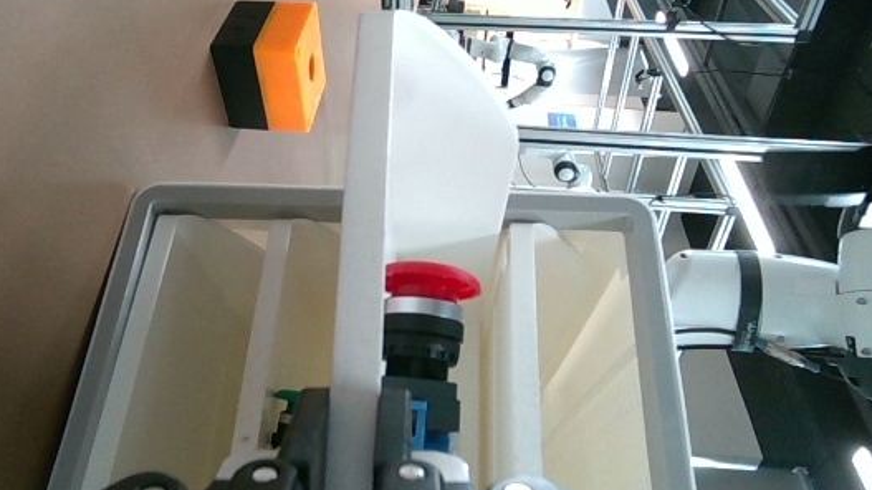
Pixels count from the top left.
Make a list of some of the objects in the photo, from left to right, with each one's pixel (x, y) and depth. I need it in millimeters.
orange and black block: [267, 57], 465 mm
red emergency stop button: [442, 282], 219 mm

